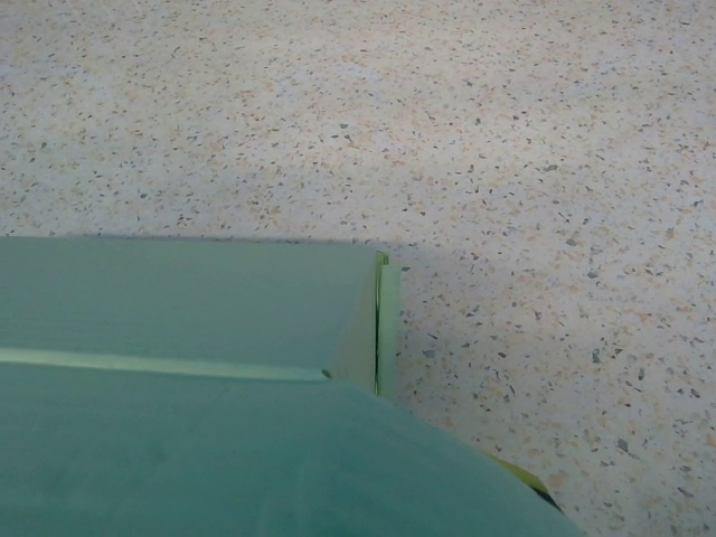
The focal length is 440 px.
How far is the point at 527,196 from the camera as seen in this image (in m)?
0.206

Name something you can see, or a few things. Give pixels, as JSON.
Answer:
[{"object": "card", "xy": [225, 449]}]

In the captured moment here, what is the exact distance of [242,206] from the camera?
21.3cm

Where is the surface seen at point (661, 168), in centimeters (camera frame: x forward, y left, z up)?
(21.0, -14.7, 5.1)

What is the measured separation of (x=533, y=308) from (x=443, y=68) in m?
0.160

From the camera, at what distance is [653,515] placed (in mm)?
138

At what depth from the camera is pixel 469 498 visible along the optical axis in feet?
0.210

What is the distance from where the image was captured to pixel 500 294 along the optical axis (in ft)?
0.593

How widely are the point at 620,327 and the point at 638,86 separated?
0.154 meters

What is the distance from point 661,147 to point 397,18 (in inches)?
7.09

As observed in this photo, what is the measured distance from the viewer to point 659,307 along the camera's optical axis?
0.570ft

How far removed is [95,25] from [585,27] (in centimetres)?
33.3

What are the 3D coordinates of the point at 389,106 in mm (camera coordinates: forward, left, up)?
(244, -17, 93)

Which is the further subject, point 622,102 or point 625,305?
point 622,102

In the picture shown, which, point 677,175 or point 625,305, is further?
point 677,175

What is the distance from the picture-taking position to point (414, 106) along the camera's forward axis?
0.243 metres

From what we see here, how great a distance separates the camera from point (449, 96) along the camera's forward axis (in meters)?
0.246

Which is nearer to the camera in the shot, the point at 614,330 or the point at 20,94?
the point at 614,330
